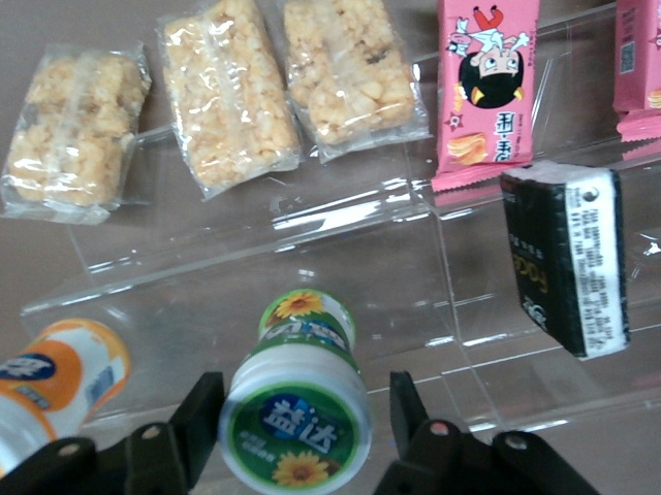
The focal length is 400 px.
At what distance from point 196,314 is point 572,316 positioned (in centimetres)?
25.1

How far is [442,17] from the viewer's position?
204 millimetres

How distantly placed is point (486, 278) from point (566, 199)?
0.525 ft

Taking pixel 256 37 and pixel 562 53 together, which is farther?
pixel 562 53

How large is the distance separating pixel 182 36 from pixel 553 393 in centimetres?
37.5

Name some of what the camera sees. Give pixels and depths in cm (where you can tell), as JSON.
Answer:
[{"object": "green gum", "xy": [300, 407], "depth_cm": 13.4}, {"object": "clear stepped stand", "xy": [341, 258]}]

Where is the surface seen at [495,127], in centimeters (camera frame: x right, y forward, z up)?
(8.6, 21.2, 6.5)

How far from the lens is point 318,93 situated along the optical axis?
0.744 ft

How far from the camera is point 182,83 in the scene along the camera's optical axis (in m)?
0.244

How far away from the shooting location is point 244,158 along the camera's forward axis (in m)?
0.231

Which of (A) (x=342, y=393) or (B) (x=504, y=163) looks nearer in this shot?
(A) (x=342, y=393)

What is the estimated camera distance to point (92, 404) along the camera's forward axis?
190 millimetres

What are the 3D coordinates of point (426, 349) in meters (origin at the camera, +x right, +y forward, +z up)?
(0.071, 0.310, -0.079)

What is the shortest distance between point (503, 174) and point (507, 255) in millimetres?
121

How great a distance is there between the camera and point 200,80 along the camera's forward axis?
241mm

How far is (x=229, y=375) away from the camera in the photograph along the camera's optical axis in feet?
1.042

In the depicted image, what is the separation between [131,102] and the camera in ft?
0.827

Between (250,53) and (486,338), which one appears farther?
(486,338)
